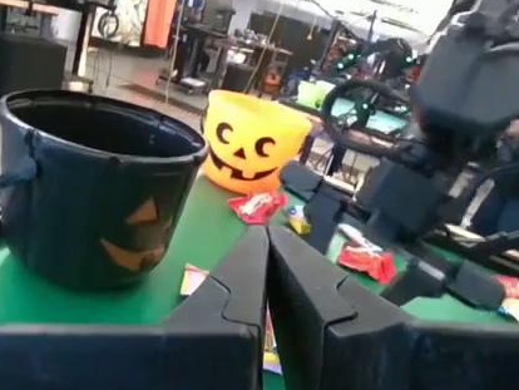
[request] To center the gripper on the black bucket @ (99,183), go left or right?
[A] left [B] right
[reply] A
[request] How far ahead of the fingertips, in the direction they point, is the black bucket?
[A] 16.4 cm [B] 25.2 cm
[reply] A
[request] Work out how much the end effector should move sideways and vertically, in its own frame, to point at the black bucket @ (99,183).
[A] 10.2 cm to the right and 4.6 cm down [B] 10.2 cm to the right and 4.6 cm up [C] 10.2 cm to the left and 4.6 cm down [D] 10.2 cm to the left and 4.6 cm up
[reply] C
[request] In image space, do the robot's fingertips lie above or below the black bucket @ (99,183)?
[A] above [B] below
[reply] B
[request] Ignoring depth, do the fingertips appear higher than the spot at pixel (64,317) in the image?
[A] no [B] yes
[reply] B
